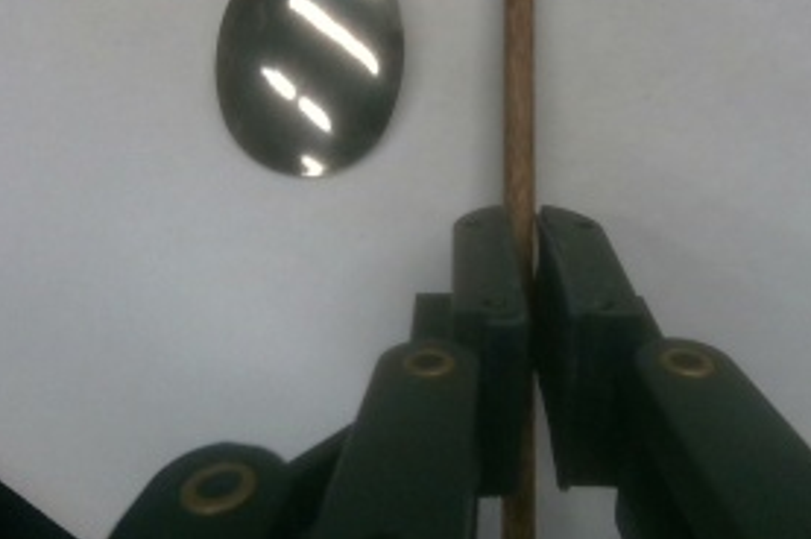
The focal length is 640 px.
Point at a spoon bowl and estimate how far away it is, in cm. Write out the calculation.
Pixel: (308, 62)
Edges: (223, 20), (399, 20)
Apparent size = 399 - 223 = 176 px
Actual size ≈ 3.5 cm
Distance from the camera = focal length × actual size / apparent size = 640 × 3.5 / 176 = 12.7 cm
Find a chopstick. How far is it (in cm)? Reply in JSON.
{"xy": [519, 39], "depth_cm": 12.9}
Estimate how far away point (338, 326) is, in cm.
11.6
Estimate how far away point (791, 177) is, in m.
0.124
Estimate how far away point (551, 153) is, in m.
0.125
